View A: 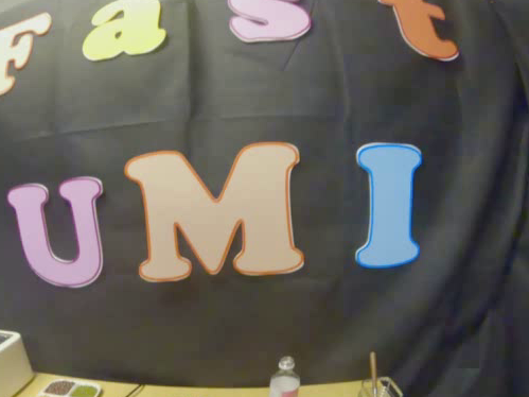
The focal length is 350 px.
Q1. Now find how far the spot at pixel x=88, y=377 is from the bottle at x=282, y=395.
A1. 538 mm.

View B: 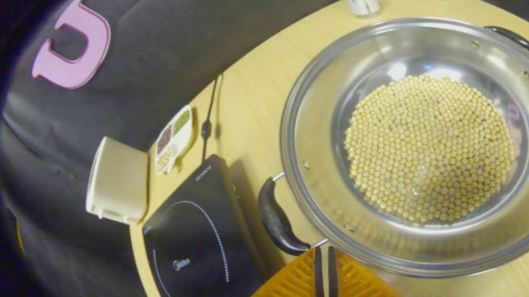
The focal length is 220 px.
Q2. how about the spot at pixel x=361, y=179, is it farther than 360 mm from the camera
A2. No.

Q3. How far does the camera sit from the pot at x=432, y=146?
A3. 159 mm.

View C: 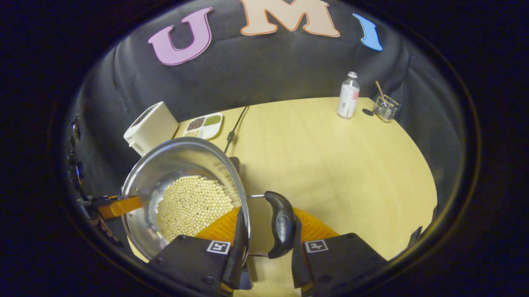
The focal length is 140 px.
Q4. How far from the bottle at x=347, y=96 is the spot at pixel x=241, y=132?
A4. 375 mm.

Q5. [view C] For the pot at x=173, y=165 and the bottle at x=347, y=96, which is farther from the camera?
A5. The bottle.

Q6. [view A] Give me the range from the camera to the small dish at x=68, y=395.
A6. 584 mm.

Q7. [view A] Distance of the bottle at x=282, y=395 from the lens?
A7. 551 mm.

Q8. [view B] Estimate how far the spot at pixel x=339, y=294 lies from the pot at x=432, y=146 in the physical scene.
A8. 174 mm.

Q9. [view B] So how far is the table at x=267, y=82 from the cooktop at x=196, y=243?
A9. 318 mm.

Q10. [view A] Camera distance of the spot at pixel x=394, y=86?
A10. 723 mm.

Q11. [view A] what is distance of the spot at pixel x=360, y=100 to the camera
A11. 721 mm.

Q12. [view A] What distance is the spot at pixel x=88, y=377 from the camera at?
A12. 691 mm.

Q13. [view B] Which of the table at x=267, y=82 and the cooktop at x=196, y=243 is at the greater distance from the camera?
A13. The table.

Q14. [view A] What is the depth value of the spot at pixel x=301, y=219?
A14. 719 mm.

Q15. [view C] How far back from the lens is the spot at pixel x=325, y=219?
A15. 210 mm.

